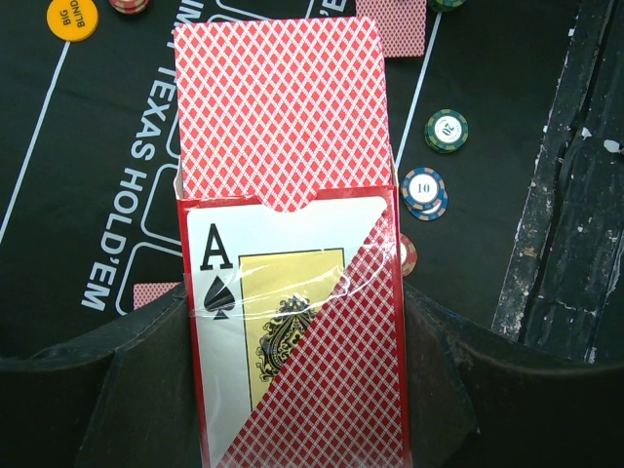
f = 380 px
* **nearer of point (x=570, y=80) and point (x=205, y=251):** Point (x=205, y=251).
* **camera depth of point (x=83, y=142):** 37 cm.
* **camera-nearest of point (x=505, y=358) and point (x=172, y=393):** Point (x=172, y=393).
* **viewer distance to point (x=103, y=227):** 36 cm.
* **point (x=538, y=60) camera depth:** 38 cm.
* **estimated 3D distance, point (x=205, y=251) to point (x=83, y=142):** 33 cm.
